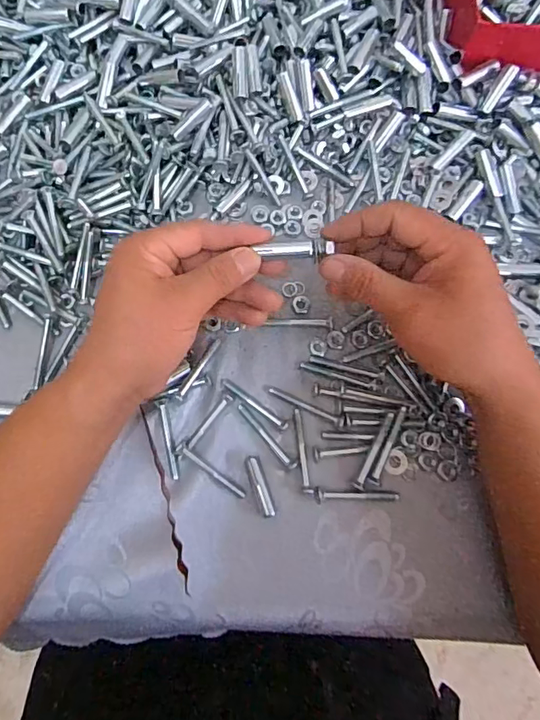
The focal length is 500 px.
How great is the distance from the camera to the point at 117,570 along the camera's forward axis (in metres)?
0.340

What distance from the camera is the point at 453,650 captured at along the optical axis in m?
1.106

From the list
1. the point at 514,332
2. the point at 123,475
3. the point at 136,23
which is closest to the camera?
the point at 514,332

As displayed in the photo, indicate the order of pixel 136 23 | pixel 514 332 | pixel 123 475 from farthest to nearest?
pixel 136 23 > pixel 123 475 > pixel 514 332

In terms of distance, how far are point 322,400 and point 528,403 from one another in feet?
0.427

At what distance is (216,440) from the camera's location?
14.15 inches

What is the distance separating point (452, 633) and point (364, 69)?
1.346ft

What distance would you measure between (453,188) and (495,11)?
0.140m

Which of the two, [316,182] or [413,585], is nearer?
[413,585]

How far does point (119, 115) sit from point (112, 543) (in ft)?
1.042

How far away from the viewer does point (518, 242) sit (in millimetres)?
393

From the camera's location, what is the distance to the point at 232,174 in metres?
0.384

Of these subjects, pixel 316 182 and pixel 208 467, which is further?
pixel 316 182

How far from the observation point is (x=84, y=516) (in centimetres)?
34.2

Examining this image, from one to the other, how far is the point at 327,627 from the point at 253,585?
5.3 centimetres

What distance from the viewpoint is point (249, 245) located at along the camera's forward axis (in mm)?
304

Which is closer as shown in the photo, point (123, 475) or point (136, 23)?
point (123, 475)

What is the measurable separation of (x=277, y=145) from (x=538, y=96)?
21.7 cm

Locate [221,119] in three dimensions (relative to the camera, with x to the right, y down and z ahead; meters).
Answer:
(-0.039, -0.192, 0.371)

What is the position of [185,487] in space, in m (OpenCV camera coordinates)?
(-0.059, 0.085, 0.353)

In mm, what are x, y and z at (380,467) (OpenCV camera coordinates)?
(73, 70, 360)

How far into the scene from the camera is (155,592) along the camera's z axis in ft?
1.123

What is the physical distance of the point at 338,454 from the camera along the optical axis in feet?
1.200
